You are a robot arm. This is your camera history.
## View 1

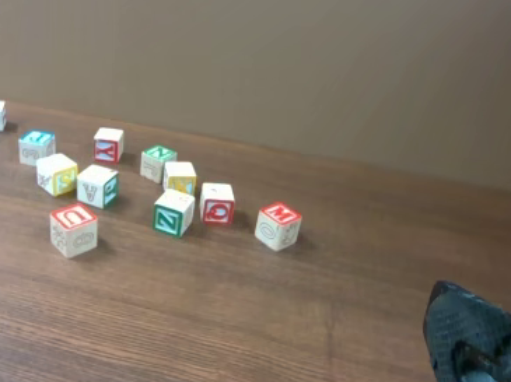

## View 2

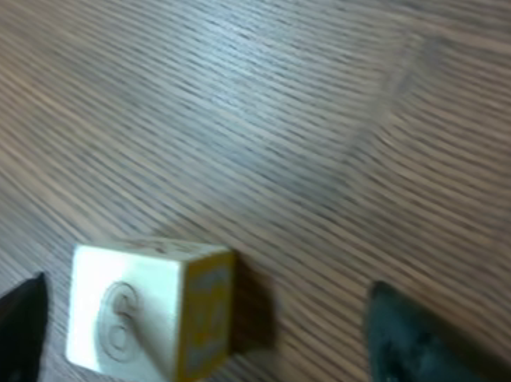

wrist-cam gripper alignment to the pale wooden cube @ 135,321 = 1.6 cm left, 1.0 cm down
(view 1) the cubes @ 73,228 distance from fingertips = 30.5 cm
